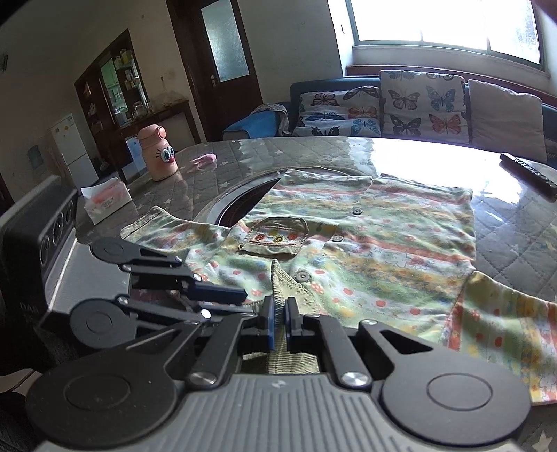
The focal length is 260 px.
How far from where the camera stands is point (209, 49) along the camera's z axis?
221.5cm

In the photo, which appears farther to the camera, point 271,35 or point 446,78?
point 271,35

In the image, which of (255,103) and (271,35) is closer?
(271,35)

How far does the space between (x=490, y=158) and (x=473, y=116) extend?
1.284m

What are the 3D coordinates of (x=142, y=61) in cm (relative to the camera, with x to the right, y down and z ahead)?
(-170.5, -225.4, 231.6)

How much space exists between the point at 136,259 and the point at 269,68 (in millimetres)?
2280

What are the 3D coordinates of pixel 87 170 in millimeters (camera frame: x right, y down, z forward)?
(-3408, -1256, 3558)

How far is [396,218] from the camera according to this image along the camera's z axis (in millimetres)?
316

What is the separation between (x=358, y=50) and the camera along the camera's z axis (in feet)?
6.255

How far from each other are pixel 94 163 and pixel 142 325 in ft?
17.367

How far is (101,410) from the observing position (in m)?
0.037

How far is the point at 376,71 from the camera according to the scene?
5.551 feet

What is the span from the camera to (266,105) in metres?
1.774

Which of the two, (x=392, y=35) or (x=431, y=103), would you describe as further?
(x=392, y=35)

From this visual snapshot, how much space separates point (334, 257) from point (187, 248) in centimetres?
20.3

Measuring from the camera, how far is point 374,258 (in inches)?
10.55

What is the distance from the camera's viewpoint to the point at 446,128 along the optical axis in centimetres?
129.4
